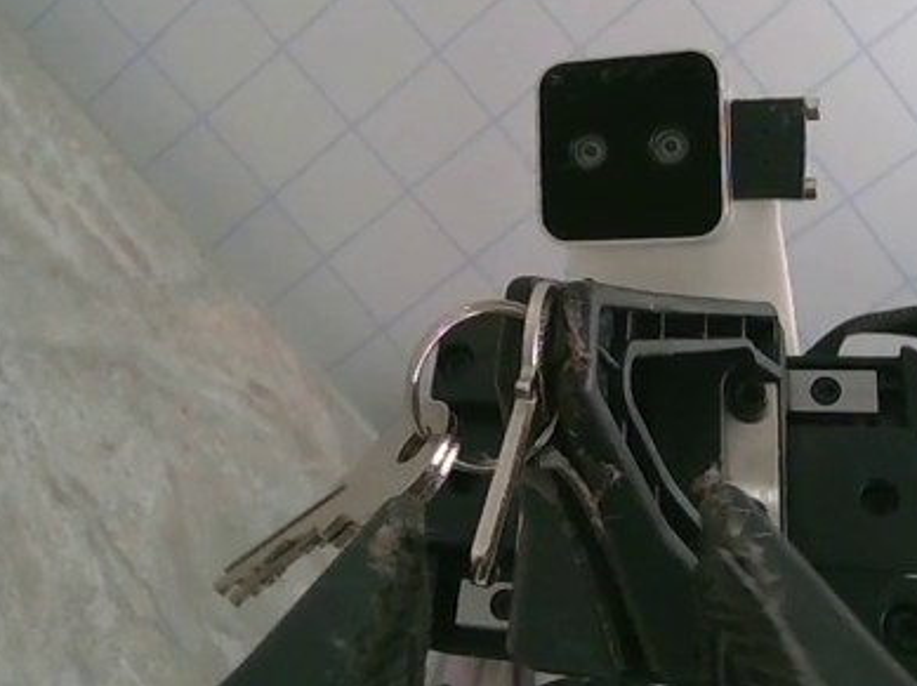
Prompt: What's the approach distance from the fingertips to the key seen at [522, 427]? (Unit: cm) Reply in plain English.
Response: I'd say 1.4 cm.

Prompt: How far must the end effector travel sideways and vertically to aim directly at the key seen at [522, 427]? (Unit: cm) Reply in plain English.
Response: Correction is 0.5 cm to the left and 0.3 cm up.

